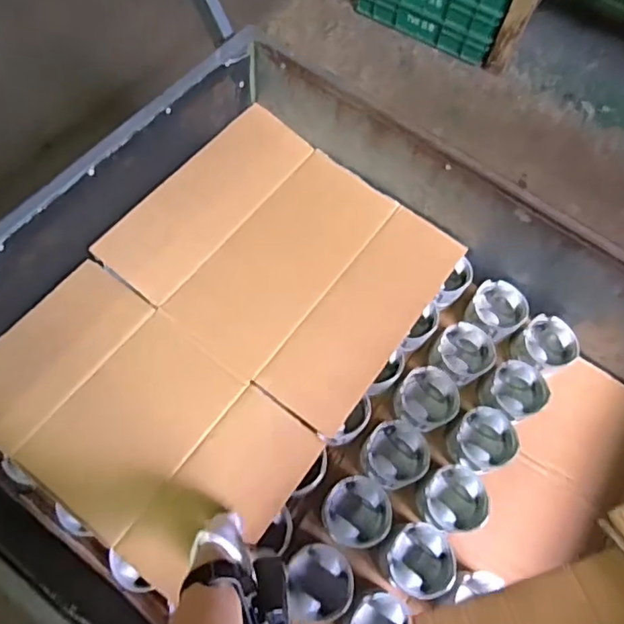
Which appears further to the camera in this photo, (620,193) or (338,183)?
(620,193)

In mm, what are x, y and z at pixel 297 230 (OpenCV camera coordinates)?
(-25, -147, 951)

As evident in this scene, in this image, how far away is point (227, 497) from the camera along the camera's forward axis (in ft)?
2.475

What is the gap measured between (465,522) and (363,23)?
162.1 centimetres

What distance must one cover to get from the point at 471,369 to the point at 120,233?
2.031 ft

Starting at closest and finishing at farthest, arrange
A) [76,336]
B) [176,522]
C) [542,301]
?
[176,522] < [76,336] < [542,301]

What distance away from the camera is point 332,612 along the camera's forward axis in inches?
28.30

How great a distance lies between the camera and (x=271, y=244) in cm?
93.7

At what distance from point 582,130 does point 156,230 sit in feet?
4.679

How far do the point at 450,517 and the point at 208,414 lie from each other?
0.398 meters

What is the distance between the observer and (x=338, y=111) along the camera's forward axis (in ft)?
2.803

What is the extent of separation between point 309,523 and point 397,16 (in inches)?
63.90

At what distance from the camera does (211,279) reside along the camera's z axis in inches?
34.96

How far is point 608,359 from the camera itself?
0.940 metres

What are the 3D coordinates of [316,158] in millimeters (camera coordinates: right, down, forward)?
(8, -279, 958)

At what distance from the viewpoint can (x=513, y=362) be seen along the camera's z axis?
875 millimetres

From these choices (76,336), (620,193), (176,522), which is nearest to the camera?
(176,522)

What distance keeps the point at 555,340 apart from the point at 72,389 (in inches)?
30.49

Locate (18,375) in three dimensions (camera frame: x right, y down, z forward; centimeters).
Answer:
(-42.1, 9.0, 78.5)

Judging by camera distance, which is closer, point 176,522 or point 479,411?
point 176,522

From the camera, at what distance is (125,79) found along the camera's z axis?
5.317 ft

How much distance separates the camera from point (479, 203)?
2.717 ft

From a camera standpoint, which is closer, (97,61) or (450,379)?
(450,379)
